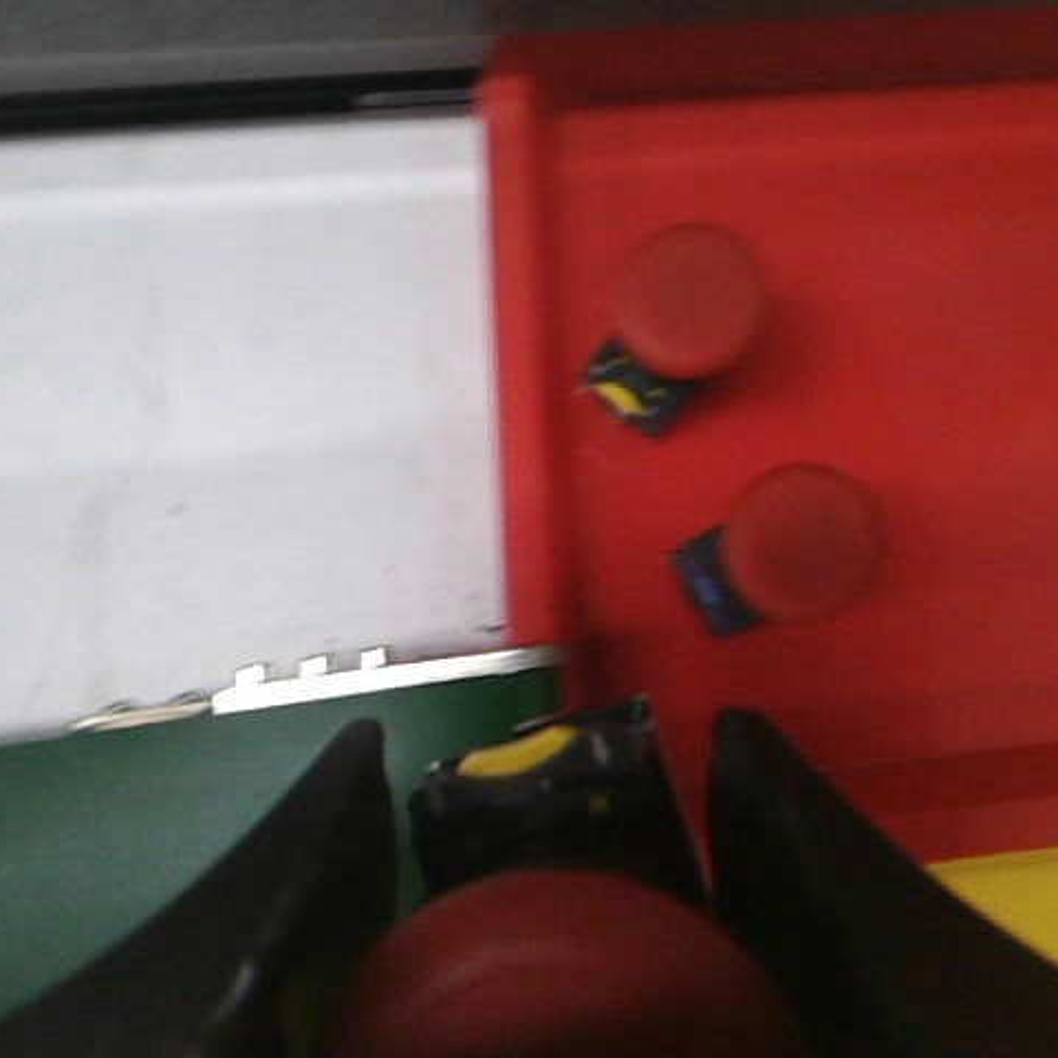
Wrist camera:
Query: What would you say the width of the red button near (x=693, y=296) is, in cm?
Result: 3.7 centimetres.
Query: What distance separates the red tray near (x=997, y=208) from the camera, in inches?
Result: 13.8 inches.
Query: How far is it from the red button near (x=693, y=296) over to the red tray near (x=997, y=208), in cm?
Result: 14.7 centimetres.
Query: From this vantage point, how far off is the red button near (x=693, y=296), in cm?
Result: 26.1 centimetres.
